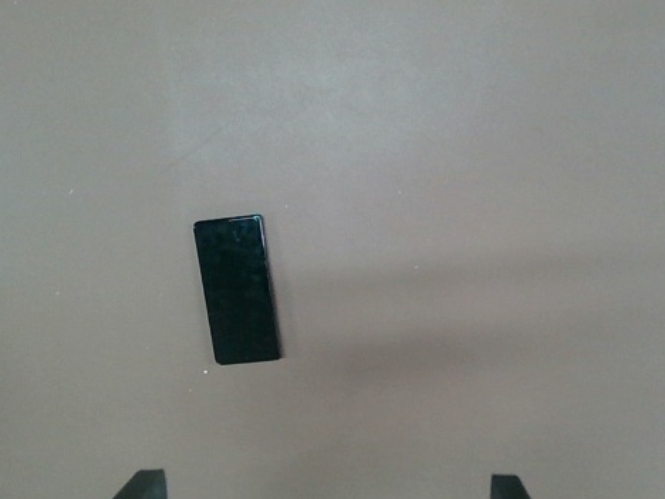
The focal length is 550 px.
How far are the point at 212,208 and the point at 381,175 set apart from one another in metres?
0.179

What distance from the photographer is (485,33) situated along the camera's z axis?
539 millimetres

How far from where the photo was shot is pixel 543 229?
1.839ft

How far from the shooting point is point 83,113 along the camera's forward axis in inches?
22.93

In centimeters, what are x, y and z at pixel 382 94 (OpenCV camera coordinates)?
(5.1, -15.3, 55.6)

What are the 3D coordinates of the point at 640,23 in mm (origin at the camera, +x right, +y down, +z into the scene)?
(299, -220, 526)

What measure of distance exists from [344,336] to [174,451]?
0.791 feet

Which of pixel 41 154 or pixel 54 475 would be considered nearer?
pixel 41 154

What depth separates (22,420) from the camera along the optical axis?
0.637 metres

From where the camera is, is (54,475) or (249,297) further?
(54,475)

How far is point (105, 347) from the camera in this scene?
617mm

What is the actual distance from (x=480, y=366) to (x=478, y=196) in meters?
0.184

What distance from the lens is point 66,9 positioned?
0.569 meters

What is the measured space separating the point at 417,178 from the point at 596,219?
0.627 ft

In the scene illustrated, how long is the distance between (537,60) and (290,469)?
51.2cm

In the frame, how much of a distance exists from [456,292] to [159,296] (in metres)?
0.319

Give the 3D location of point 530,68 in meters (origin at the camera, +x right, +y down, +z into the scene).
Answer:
(0.196, -0.178, 0.540)

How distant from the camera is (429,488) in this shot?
0.610 m

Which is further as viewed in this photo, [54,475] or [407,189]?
[54,475]

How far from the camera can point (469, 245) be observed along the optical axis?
0.569 metres

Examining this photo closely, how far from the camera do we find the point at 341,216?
576 millimetres
